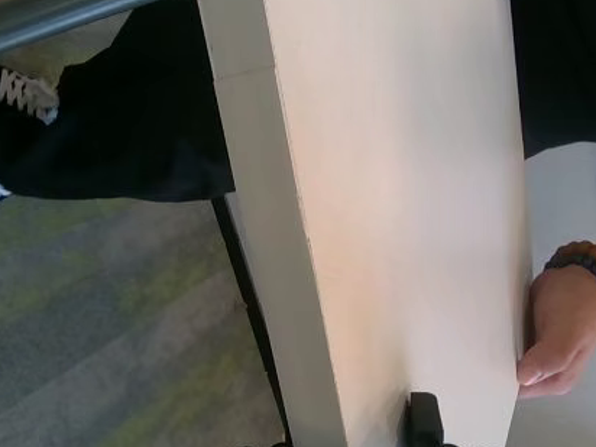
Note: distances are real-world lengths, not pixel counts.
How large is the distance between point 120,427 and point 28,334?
0.25m

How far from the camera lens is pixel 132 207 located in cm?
109.4

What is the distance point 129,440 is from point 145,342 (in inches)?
6.98

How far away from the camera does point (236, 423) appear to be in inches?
50.42

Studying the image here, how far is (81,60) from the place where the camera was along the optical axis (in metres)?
1.07

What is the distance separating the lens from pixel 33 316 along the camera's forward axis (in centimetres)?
87.4

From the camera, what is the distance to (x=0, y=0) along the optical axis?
0.92 metres

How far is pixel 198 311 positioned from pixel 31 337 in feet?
1.31

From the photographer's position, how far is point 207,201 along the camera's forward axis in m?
1.30

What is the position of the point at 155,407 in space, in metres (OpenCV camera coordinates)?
(-0.269, 0.348, 1.066)

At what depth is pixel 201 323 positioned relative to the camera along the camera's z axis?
1216 mm

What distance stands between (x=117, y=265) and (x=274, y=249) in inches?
38.00

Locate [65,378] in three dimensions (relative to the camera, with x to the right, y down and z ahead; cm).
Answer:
(-37.0, 24.8, 90.6)

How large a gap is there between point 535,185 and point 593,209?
0.408 ft

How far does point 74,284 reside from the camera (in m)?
0.95

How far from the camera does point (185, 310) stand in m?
1.18

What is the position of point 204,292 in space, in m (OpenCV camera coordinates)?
(-0.201, 0.152, 1.239)

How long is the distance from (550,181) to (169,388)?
2.873 ft

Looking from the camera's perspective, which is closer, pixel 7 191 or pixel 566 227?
pixel 7 191
